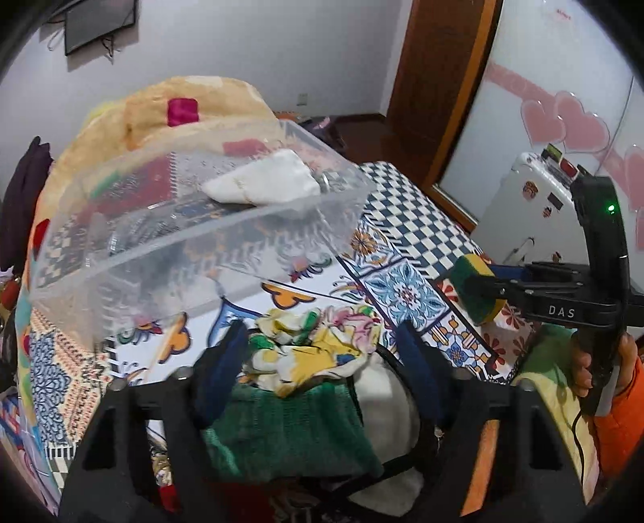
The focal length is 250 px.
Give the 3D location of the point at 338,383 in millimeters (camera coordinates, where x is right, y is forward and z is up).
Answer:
(7, 105, -57)

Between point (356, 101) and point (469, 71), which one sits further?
point (356, 101)

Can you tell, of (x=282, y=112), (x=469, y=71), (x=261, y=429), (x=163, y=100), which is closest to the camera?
(x=261, y=429)

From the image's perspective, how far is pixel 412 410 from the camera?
4.72 inches

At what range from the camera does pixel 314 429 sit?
0.300 ft

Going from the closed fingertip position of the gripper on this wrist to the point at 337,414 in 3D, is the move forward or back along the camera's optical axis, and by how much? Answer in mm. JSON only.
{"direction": "back", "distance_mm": 36}

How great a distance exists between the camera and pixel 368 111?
6.207 feet

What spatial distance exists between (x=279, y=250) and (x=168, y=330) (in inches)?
4.09

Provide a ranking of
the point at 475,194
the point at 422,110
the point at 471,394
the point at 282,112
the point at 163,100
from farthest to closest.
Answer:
1. the point at 422,110
2. the point at 282,112
3. the point at 475,194
4. the point at 163,100
5. the point at 471,394

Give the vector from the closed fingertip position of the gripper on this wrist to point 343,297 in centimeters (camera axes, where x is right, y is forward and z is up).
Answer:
(1.6, 6.3, 0.5)

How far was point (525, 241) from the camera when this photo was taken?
535 millimetres

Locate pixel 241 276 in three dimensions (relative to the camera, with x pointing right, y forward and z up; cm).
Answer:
(-5.8, 17.0, -1.2)

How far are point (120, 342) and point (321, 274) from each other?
0.177 m

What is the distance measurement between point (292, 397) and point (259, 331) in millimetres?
54

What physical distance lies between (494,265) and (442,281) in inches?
2.45

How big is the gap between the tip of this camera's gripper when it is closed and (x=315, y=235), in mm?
72

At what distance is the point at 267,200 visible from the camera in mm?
213

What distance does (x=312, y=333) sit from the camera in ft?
0.419

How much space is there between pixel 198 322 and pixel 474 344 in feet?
0.749

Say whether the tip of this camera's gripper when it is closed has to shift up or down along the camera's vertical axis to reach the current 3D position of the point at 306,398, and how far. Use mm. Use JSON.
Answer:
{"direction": "down", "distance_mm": 28}

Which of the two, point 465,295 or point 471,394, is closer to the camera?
point 471,394

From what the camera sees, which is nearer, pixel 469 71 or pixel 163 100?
pixel 163 100

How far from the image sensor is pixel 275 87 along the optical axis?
1.297 m

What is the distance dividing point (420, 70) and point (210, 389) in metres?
2.168

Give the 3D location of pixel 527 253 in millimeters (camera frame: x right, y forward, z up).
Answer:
(594, 534, 18)

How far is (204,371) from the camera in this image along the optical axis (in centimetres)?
7.1

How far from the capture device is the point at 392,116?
1871mm
